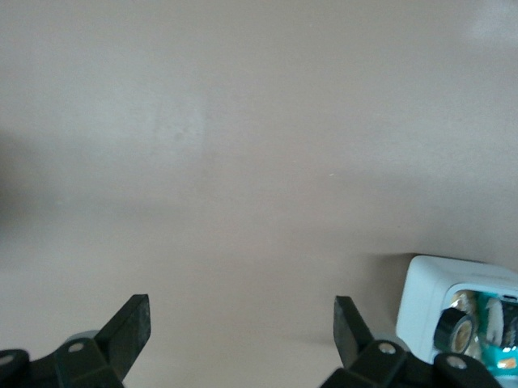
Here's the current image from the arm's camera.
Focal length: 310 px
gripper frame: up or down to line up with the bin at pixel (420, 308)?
Down.
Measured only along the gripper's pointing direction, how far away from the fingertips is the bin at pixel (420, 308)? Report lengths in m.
Approx. 0.237 m.
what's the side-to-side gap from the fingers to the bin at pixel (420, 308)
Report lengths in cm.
Right: 21.9 cm.
